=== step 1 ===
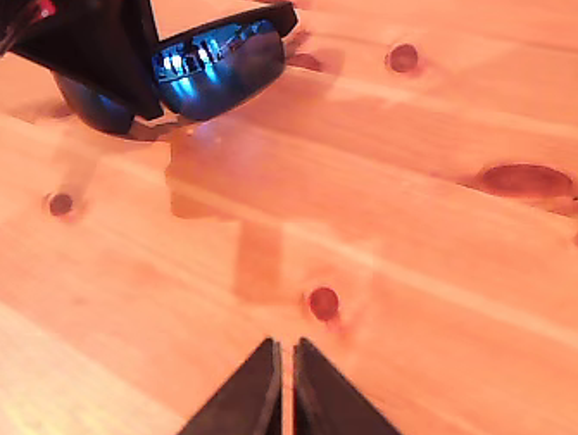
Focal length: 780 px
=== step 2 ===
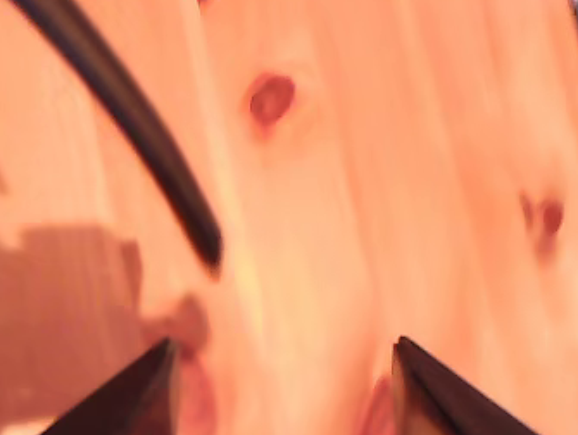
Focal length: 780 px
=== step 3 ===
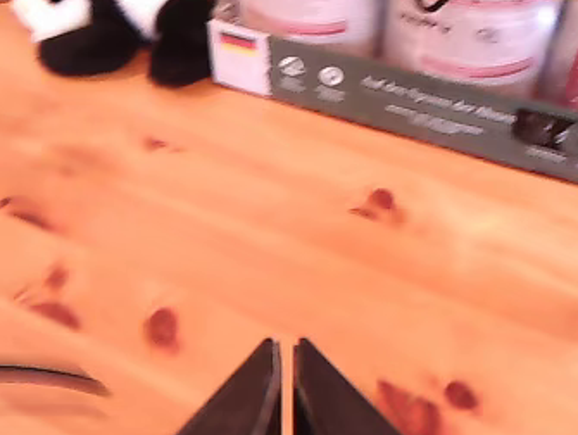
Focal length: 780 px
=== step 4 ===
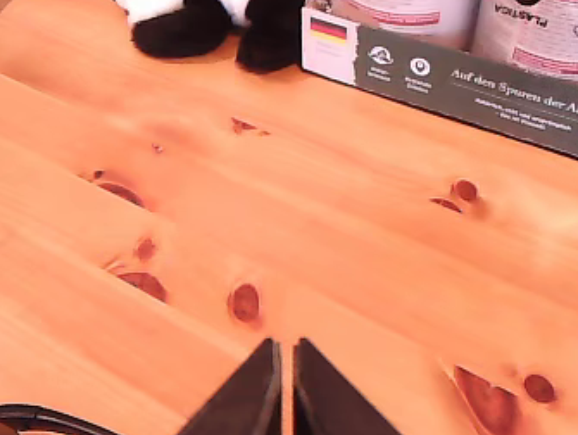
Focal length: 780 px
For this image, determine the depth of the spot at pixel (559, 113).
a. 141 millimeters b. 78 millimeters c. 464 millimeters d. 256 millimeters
c.
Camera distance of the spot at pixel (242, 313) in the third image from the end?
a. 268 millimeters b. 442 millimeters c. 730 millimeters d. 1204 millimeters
a.
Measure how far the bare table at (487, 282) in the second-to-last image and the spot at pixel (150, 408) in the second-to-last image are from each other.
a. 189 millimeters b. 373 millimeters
a.
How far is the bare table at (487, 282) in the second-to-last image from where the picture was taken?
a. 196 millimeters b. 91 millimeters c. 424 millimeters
c.
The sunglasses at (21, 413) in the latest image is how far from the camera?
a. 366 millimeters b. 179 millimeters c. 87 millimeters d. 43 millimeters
a.
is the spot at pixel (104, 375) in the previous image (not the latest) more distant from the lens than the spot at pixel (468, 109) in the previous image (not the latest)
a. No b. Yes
a.
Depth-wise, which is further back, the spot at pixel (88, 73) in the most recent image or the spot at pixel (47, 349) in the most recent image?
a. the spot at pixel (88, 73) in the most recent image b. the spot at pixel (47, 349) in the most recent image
a.
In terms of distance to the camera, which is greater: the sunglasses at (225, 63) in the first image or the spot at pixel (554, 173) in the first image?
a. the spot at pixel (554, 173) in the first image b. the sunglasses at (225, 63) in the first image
b.
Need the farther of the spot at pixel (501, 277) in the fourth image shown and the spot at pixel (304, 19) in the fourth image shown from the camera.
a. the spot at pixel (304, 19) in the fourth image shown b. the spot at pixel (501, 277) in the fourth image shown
a.
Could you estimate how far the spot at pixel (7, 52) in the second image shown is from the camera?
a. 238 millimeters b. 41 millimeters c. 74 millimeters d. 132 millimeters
a.
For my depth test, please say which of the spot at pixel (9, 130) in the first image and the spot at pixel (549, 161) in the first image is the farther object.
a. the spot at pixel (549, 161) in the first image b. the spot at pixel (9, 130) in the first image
b.
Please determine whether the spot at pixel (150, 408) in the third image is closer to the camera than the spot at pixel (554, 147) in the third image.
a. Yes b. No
a.
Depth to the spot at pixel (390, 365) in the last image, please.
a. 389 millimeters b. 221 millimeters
a.
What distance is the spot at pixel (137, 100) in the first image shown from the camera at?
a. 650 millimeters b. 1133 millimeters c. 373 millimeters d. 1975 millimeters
c.
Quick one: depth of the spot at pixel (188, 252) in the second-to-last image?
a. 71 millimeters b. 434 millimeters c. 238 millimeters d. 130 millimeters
b.
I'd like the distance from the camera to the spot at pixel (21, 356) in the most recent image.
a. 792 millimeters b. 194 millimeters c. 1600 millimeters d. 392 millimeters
d.
